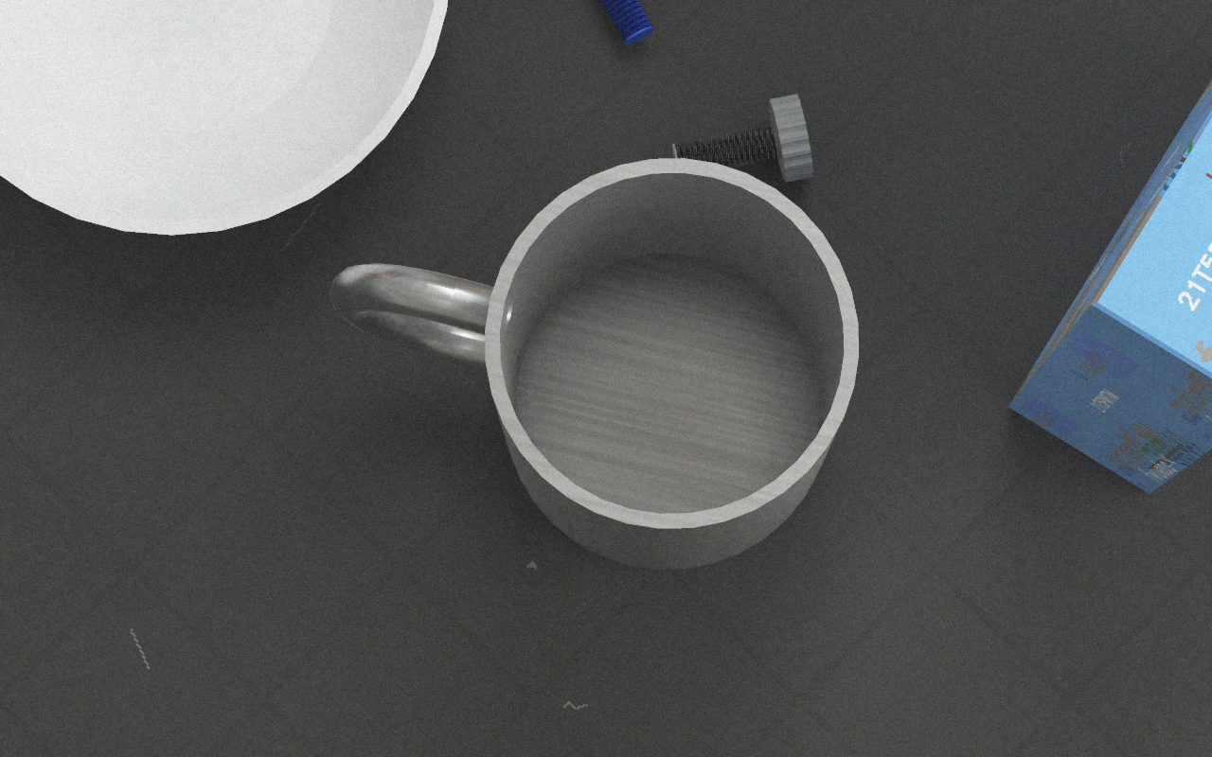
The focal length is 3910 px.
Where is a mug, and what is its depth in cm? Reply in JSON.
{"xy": [648, 356], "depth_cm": 88.3}
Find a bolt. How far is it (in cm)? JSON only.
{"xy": [762, 143], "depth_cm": 88.1}
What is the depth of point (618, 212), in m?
0.82
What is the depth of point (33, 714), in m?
0.88
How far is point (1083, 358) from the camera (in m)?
0.78
